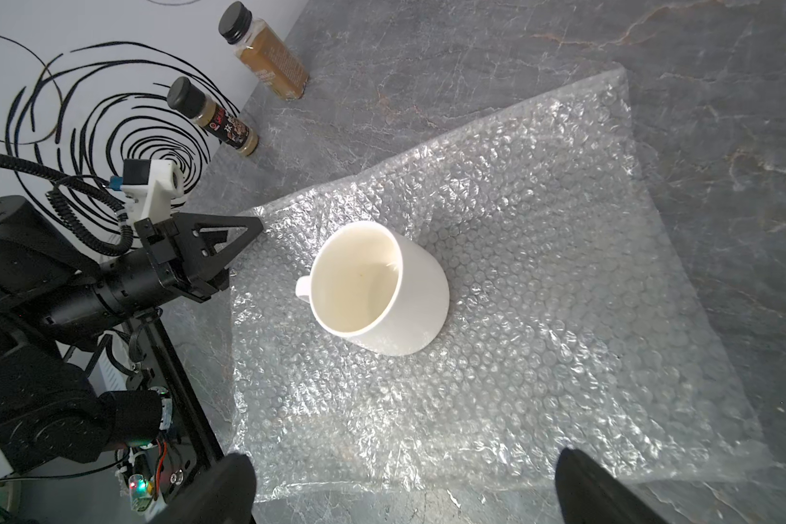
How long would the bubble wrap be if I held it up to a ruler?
about 44.3 centimeters
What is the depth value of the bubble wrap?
about 23.2 centimeters
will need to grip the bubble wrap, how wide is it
about 30.6 centimeters
